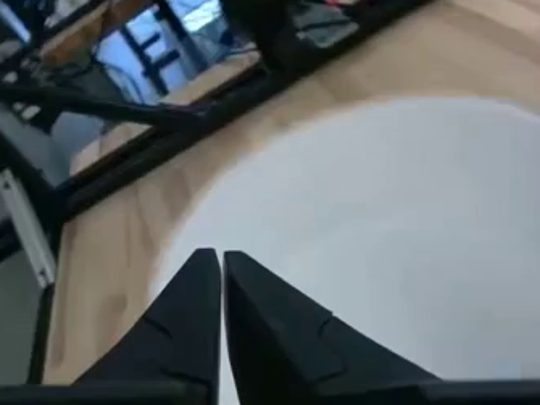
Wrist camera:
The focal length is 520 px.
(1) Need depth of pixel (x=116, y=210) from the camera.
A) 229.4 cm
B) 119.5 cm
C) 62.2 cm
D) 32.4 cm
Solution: C
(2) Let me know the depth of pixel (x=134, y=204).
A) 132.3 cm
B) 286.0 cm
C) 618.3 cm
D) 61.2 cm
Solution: D
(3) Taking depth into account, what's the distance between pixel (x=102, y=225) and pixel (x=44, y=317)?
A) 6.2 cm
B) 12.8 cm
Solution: B
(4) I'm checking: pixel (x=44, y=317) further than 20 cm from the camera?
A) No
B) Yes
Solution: B
